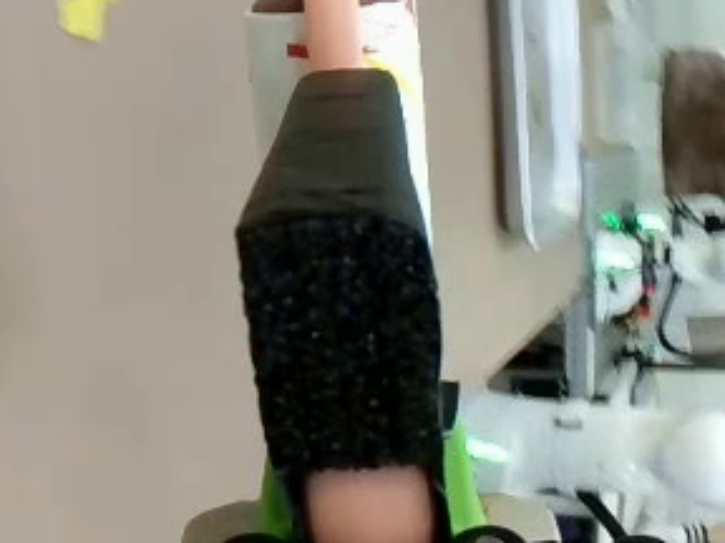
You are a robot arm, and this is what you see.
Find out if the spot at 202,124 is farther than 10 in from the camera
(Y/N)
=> Y.
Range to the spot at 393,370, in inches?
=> That's 3.8 in.
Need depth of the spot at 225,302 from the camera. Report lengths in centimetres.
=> Close to 45.4 cm.
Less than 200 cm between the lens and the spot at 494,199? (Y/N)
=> Y.
